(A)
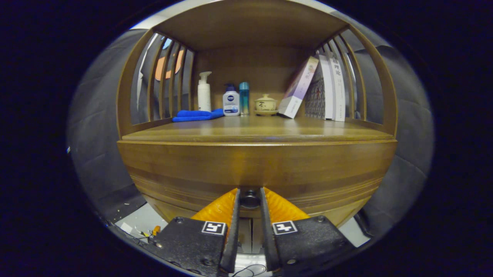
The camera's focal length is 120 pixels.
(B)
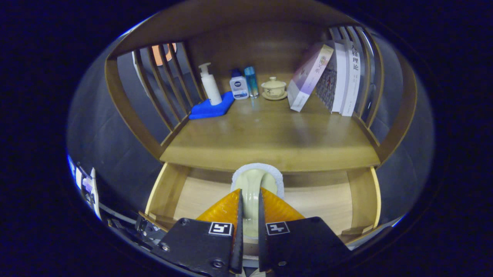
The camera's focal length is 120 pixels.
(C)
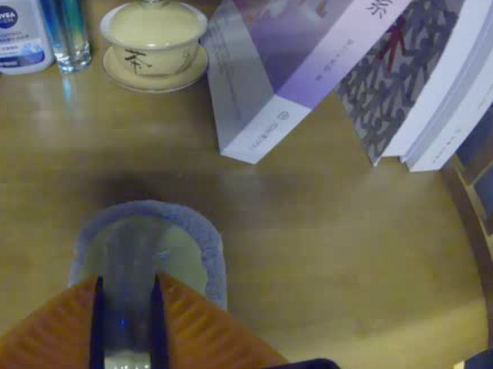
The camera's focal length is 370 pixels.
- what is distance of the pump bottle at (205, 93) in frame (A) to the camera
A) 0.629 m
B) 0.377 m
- B
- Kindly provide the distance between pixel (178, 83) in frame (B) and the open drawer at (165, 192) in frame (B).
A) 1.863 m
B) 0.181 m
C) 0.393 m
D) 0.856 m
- C
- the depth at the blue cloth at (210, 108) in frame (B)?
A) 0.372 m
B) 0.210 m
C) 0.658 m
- A
